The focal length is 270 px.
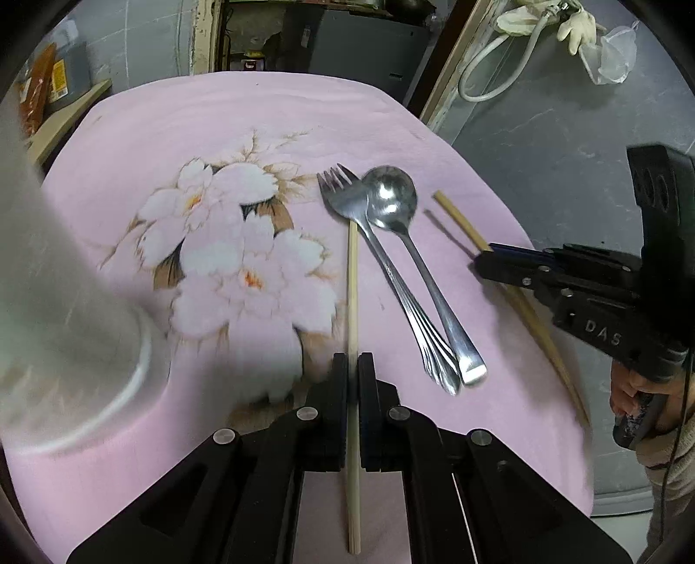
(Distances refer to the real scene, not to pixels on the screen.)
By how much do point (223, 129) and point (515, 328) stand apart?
0.937 feet

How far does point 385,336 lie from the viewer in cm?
13.9

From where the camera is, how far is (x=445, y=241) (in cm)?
18.0

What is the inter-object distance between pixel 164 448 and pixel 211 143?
21.5 centimetres

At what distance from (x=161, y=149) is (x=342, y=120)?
179 mm

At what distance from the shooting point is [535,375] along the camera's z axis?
149 mm

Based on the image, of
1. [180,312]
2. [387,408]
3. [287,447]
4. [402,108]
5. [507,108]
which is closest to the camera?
[287,447]

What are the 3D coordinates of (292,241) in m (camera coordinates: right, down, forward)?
(-0.033, -0.030, 0.151)

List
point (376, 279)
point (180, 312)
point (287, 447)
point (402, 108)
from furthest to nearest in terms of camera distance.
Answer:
point (402, 108), point (376, 279), point (180, 312), point (287, 447)

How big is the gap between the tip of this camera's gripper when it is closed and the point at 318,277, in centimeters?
4.8

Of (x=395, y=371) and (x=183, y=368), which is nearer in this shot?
(x=183, y=368)

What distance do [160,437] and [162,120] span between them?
0.274 m

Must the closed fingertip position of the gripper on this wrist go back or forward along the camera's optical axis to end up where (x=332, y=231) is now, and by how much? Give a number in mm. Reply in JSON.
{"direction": "forward", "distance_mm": 33}

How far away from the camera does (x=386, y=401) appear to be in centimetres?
8.8

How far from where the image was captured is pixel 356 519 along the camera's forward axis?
8.7 cm

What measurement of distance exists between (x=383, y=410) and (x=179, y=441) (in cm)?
9.0

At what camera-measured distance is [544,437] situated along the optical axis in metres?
0.128

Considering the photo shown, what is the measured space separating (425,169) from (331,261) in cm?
14.1

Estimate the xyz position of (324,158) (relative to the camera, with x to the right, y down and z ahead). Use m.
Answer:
(-0.020, -0.110, 0.197)

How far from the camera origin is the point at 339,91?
28.1cm

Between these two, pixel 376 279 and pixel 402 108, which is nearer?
pixel 376 279

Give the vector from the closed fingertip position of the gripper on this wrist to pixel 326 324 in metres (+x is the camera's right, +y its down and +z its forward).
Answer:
(-0.011, -0.019, 0.003)

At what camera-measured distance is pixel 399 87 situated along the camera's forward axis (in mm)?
910

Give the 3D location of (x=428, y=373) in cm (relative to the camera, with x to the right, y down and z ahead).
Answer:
(4.3, 4.3, 13.4)

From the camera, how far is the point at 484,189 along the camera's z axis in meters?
0.232

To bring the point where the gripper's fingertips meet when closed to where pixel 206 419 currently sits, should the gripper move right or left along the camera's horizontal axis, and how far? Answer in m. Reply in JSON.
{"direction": "left", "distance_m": 0.062}
